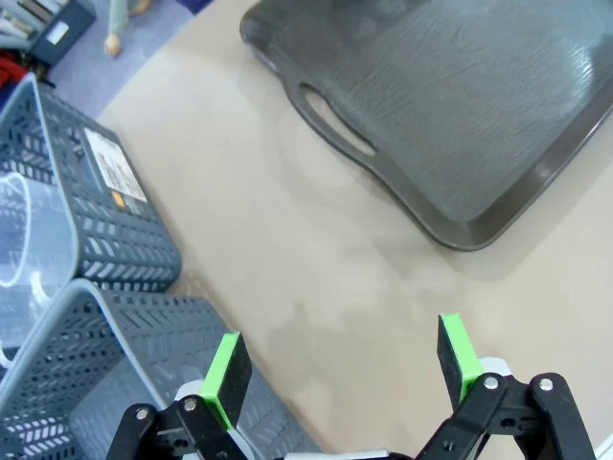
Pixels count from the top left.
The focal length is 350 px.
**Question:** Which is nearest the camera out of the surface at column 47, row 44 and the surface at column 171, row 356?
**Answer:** The surface at column 171, row 356.

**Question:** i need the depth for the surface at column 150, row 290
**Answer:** About 268mm.

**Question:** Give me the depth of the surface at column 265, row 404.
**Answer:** About 236mm.

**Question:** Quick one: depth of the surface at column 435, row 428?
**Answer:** About 227mm.

